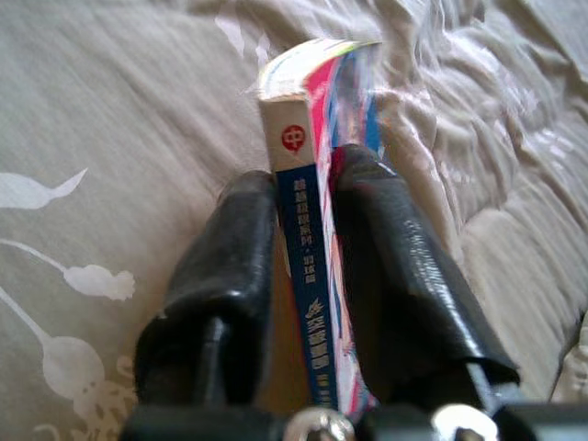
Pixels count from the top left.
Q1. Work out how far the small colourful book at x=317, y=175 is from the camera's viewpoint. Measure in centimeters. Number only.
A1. 8.4

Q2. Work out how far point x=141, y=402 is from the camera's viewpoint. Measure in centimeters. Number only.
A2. 6.1

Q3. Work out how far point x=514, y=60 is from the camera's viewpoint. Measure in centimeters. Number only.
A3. 37.1

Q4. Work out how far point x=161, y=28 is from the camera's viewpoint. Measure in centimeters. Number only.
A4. 20.0

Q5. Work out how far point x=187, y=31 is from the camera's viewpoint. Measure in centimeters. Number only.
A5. 20.7

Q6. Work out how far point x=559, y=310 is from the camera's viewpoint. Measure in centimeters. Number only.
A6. 30.8

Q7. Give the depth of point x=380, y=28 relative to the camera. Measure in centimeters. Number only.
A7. 27.7

